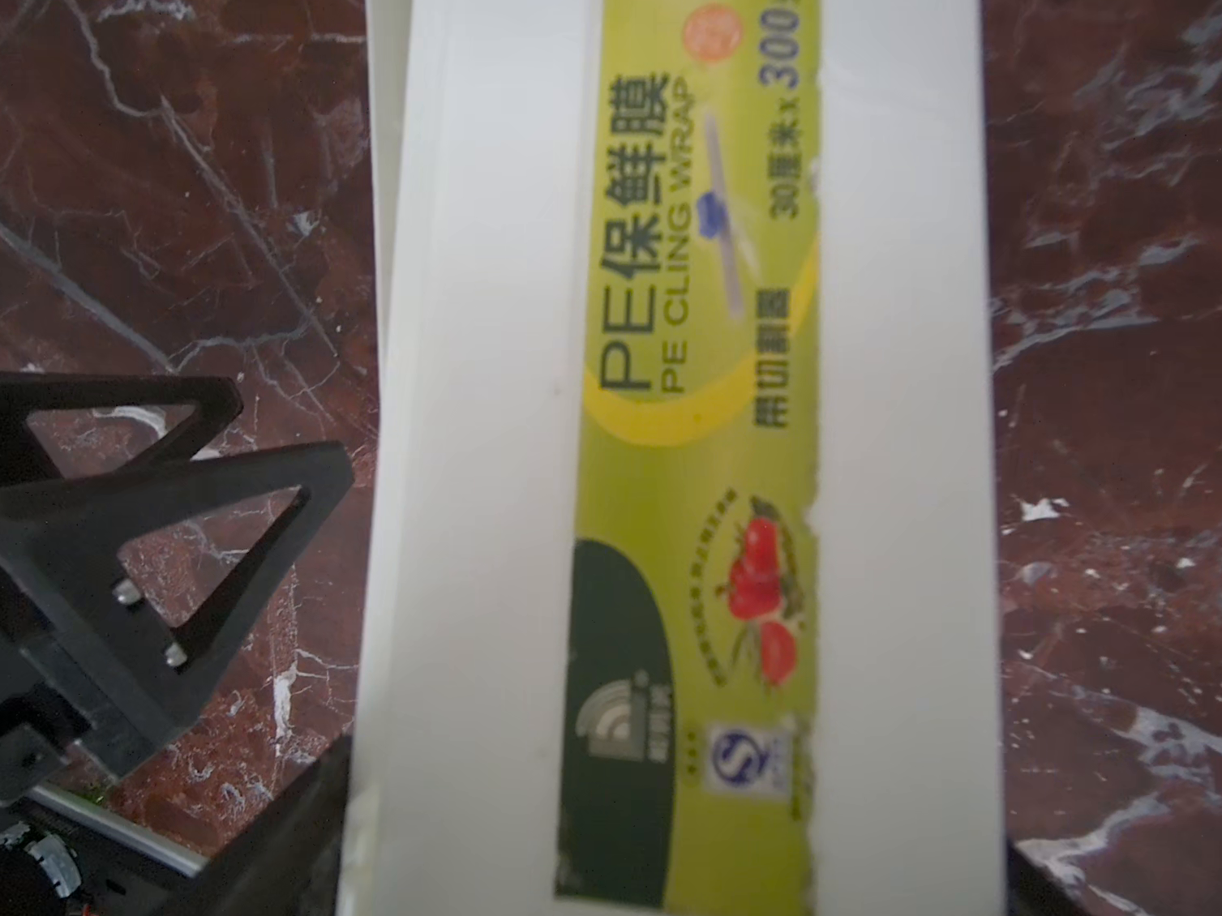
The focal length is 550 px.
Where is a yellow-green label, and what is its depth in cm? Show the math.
Pixel: (688, 777)
Endpoints: (582, 439), (817, 443)
Apparent span = √((817 − 582)² + (443 − 439)²) = 235 px
Physical span ≈ 3.0 cm
Distance = focal length × physical span / apparent span = 550 × 3.0 / 235 = 7.0 cm
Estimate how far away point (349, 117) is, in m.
0.242
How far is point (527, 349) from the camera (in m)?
0.073
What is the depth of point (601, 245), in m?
0.073
